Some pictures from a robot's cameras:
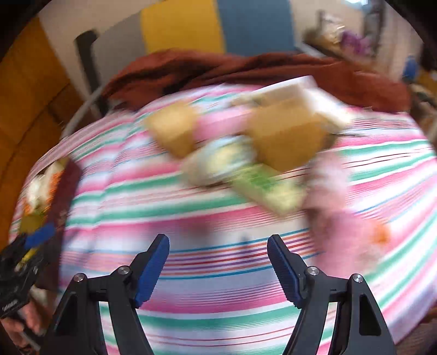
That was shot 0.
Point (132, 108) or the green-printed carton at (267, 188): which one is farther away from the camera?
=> point (132, 108)
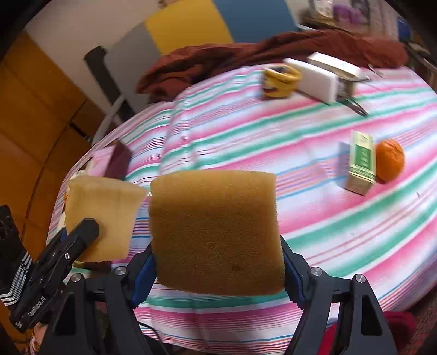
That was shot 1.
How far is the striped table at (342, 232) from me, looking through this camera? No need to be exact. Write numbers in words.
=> fourteen centimetres
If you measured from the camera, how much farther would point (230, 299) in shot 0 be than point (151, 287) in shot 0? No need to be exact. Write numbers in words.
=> seven centimetres
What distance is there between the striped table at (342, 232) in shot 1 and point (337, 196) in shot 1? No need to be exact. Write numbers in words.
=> four centimetres
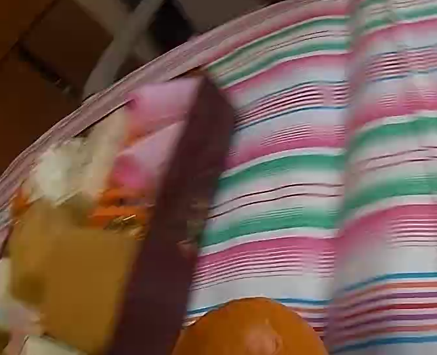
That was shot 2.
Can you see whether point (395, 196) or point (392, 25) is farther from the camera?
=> point (392, 25)
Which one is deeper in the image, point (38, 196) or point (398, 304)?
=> point (38, 196)
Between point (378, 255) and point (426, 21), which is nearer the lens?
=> point (378, 255)
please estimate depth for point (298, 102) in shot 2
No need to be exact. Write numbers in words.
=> thirty-two centimetres
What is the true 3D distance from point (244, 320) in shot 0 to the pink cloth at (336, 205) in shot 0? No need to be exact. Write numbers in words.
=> fifteen centimetres
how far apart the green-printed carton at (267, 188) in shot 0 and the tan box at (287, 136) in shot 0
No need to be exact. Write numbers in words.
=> six centimetres
